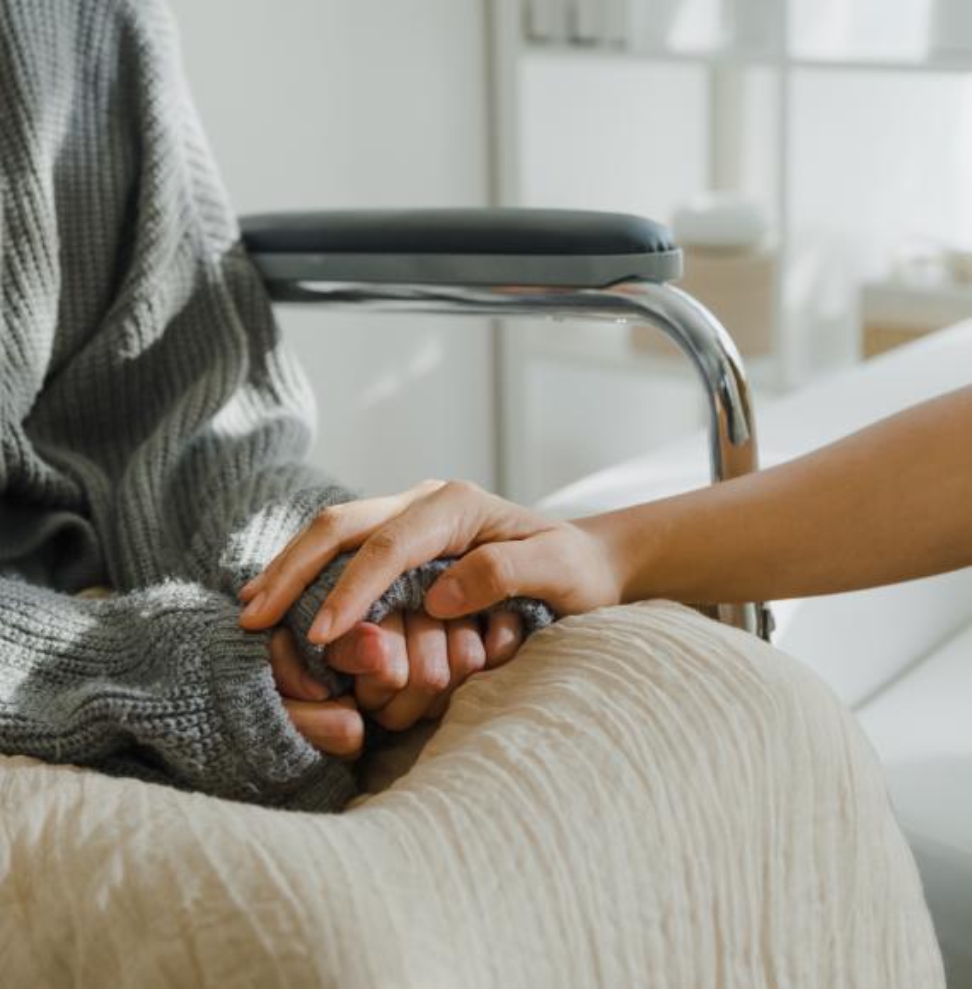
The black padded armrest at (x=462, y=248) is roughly 0.04m across.
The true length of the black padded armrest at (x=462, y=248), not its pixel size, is 0.25m.
